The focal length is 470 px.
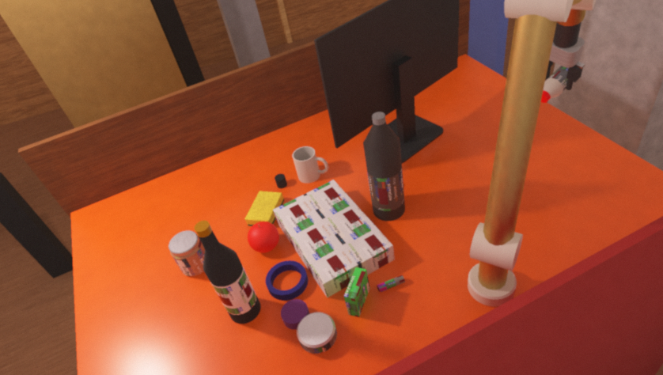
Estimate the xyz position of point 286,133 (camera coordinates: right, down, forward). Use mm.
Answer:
(-155, -187, 1619)

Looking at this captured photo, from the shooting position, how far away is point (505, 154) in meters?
0.816

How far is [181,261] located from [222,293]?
0.221m

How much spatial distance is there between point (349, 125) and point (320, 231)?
312 millimetres

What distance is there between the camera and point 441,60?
1438 millimetres

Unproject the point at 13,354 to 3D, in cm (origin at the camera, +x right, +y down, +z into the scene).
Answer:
(-152.4, 80.1, 224.1)

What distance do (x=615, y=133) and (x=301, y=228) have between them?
1.724 m

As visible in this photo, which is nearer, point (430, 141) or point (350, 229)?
point (350, 229)

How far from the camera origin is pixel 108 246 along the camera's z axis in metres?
1.353

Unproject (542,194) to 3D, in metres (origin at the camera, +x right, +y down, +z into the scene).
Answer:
(0.555, 0.018, 1.232)

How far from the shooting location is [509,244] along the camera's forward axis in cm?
91.1

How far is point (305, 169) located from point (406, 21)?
495 mm

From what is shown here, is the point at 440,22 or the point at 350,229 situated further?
the point at 440,22

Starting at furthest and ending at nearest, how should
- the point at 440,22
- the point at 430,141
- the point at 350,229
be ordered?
the point at 430,141
the point at 440,22
the point at 350,229

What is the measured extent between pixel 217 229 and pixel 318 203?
0.308m

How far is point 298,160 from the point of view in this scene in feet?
4.660

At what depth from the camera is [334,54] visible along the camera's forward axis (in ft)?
3.746

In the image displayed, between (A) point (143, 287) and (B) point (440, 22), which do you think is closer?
(A) point (143, 287)

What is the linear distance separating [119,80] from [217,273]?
1.998 metres

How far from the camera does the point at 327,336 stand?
0.994 m

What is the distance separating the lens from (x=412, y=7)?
49.14 inches

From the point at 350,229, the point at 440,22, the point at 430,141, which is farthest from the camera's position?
the point at 430,141

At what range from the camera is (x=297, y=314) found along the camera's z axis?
105.6cm
